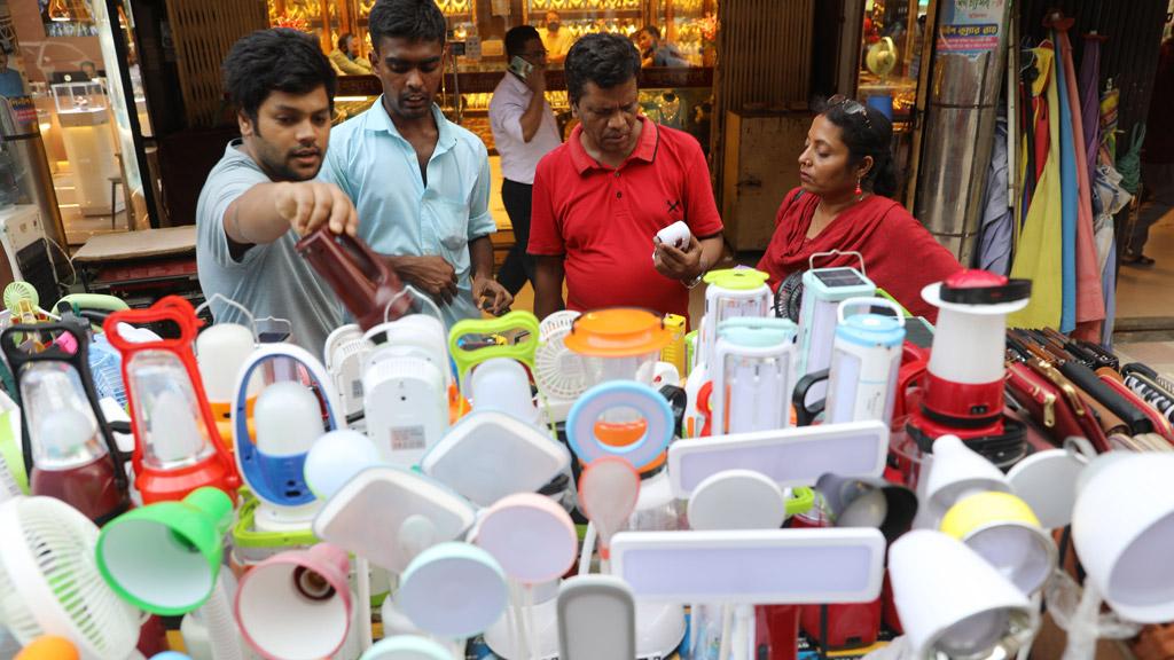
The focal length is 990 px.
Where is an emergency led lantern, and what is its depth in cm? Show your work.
Position in the image: (169, 409)
Endpoints: (148, 311), (190, 490)
Apparent size = √((190 − 148)² + (490 − 311)²) = 184 px
Physical size ≈ 30.5 cm
Distance = focal length × physical size / apparent size = 990 × 30.5 / 184 = 164.1 cm
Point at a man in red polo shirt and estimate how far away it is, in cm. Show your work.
Position in the image: (618, 196)
Endpoints: (605, 34), (627, 304)
Apparent size = √((627 − 605)² + (304 − 34)²) = 271 px
Physical size ≈ 79.3 cm
Distance = focal length × physical size / apparent size = 990 × 79.3 / 271 = 289.7 cm
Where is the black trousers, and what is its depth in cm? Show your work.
Position in the image: (522, 236)
Endpoints: (517, 182), (517, 293)
Apparent size = 293 − 182 = 111 px
Physical size ≈ 51.4 cm
Distance = focal length × physical size / apparent size = 990 × 51.4 / 111 = 458.4 cm
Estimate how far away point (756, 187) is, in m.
5.99
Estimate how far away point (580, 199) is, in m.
2.91
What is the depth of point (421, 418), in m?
1.67
